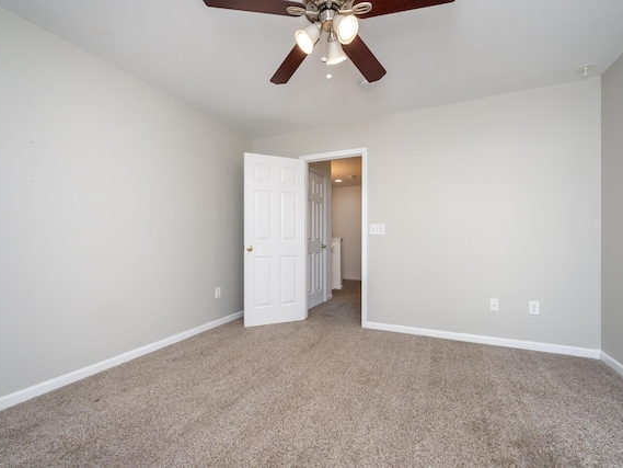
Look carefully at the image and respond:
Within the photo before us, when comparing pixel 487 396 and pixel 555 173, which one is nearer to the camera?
pixel 487 396

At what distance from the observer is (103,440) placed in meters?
1.42

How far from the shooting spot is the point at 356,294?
500cm

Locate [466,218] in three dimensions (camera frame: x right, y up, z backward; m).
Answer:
(1.57, 0.16, -2.73)

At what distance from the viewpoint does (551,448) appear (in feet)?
4.30

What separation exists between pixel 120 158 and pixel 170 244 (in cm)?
87

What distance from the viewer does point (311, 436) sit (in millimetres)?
1418

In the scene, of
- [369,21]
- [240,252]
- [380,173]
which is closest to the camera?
[369,21]

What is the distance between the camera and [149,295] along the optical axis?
254 centimetres

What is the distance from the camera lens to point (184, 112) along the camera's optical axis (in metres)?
2.90

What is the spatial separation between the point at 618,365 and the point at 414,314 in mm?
1517

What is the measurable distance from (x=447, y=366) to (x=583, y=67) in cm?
261

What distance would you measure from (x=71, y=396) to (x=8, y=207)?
1.26m

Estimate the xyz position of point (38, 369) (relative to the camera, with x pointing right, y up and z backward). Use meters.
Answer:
(-1.79, -0.89, -1.84)

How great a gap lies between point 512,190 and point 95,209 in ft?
11.8

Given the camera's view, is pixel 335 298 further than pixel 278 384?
Yes

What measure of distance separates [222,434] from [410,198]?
261 cm

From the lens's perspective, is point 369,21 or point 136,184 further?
point 136,184

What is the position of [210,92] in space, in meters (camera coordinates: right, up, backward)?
(-0.97, 1.36, -2.67)

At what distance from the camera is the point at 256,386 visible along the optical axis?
192cm

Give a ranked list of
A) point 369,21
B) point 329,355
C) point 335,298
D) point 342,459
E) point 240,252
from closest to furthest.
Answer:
point 342,459 < point 369,21 < point 329,355 < point 240,252 < point 335,298

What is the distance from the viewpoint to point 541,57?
6.75ft

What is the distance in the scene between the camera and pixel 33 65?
5.99 ft
